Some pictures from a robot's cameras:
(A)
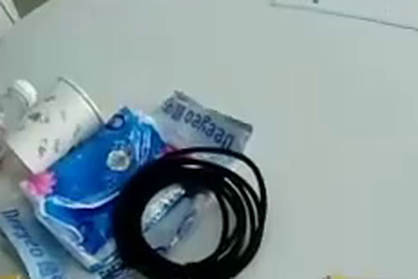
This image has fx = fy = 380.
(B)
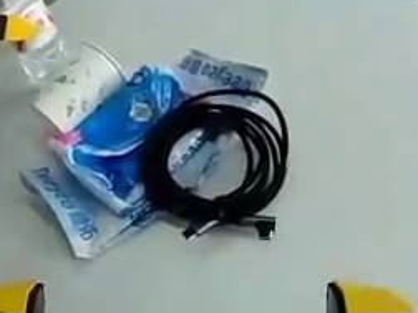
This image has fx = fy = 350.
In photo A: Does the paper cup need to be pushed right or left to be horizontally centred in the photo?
right
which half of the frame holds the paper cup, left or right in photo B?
left
